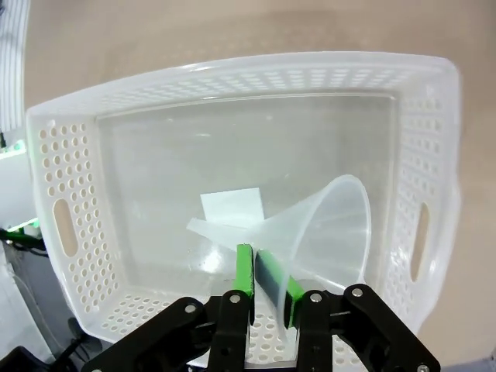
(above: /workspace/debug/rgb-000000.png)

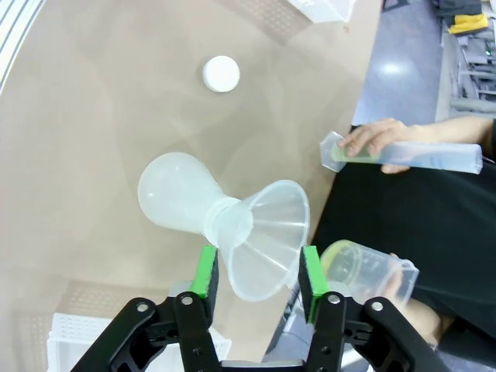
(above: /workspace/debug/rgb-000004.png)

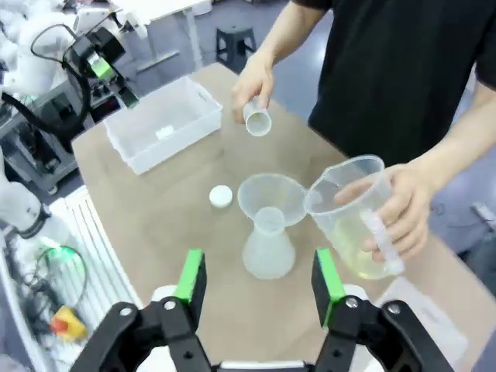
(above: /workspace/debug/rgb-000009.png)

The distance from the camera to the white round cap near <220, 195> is 631 mm.
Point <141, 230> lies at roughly 604 mm from the camera.
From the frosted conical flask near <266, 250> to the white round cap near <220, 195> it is 203 mm.
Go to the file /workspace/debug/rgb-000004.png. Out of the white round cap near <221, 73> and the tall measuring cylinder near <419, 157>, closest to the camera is the tall measuring cylinder.
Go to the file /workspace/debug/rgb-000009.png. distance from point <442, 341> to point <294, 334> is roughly 325 mm
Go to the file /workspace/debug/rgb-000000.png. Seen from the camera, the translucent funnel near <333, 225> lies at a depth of 202 mm.
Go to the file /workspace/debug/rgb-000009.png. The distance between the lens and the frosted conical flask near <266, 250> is 477 mm.
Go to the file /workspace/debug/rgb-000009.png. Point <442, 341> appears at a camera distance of 420 mm.
